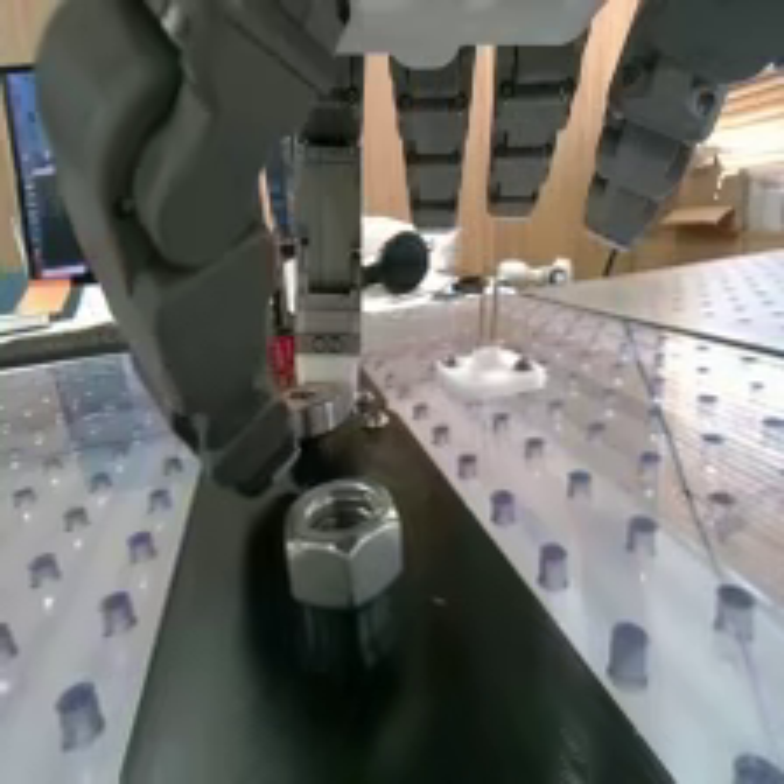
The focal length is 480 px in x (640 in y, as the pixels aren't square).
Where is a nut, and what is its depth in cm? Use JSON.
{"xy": [344, 540], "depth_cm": 7.4}
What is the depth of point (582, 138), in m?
2.871
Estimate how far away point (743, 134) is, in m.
2.594
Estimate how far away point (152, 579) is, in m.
0.119
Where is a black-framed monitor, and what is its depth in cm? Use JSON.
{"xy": [54, 250], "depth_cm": 93.6}
